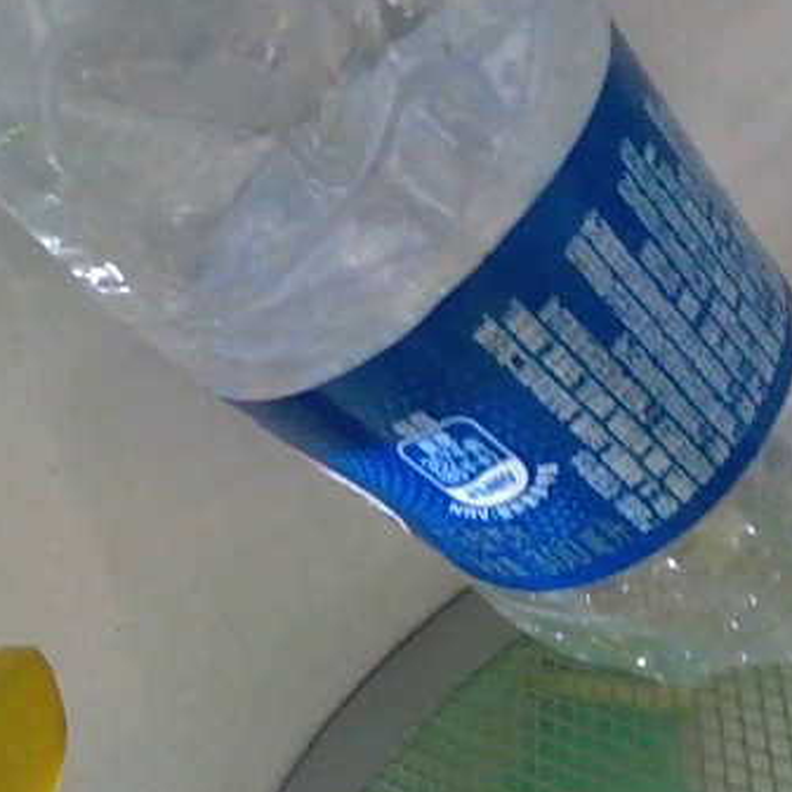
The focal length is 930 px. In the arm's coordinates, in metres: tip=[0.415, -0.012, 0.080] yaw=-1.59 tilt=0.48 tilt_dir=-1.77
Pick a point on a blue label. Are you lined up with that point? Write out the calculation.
Blue label: pixel (595, 385)
Where the gripper would land: (276, 405)
Gap right in the image ≈ 0.015 m
Gap up in the image ≈ 0.031 m
Image right, in the arm's axes = (cos(yaw), sin(yaw)) = (cos(-1.59), sin(-1.59)) = (-0.019, -1.000)
Image up, in the arm's axes = (-sin(yaw), cos(yaw)) = (1.000, -0.019)
Move = gap right × image right + gap up × image up = 0.015 × (-0.019, -1.000) + 0.031 × (1.000, -0.019) = (0.031, -0.016) m
Target = tip + move = (0.415, -0.012) + (0.031, -0.016) = (0.446, -0.028) m
Distance to move = √(0.031² + (-0.016)²) = 0.035 m
Lined up (within 0.02 m)? 0.035 ≥ 0.02, so no
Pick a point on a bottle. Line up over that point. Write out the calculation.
Bottle: pixel (548, 361)
Where the gripper would land: (276, 405)
Gap right in the image ≈ 0.010 m
Gap up in the image ≈ 0.035 m
Image right, in the arm's axes = (cos(yaw), sin(yaw)) = (cos(-1.59), sin(-1.59)) = (-0.019, -1.000)
Image up, in the arm's axes = (-sin(yaw), cos(yaw)) = (1.000, -0.019)
Move = gap right × image right + gap up × image up = 0.010 × (-0.019, -1.000) + 0.035 × (1.000, -0.019) = (0.035, -0.011) m
Target = tip + move = (0.415, -0.012) + (0.035, -0.011) = (0.450, -0.023) m
Distance to move = √(0.035² + (-0.011)²) = 0.037 m
Lined up already (within 0.02 m)? 0.037 ≥ 0.02, so no
